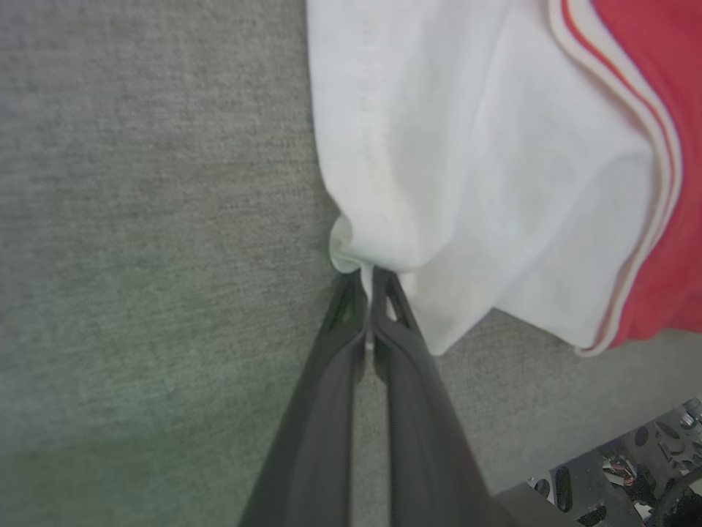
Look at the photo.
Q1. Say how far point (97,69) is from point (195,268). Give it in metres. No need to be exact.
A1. 0.04 m

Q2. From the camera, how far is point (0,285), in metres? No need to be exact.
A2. 0.07 m

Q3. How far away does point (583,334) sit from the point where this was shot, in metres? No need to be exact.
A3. 0.12 m

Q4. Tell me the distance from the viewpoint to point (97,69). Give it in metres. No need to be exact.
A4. 0.07 m

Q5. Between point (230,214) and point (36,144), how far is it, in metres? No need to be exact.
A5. 0.04 m

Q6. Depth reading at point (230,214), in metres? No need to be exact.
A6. 0.08 m

